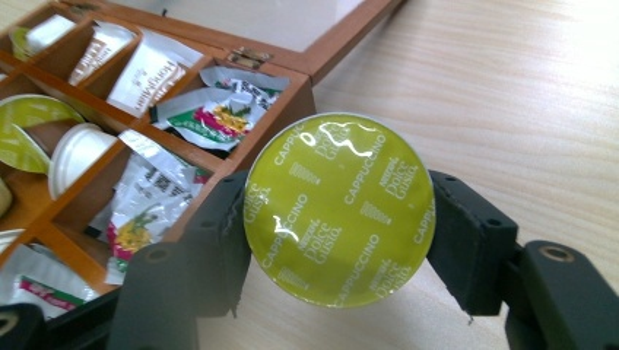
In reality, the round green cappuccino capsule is 5.1 cm wide.
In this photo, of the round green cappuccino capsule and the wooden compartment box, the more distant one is the wooden compartment box.
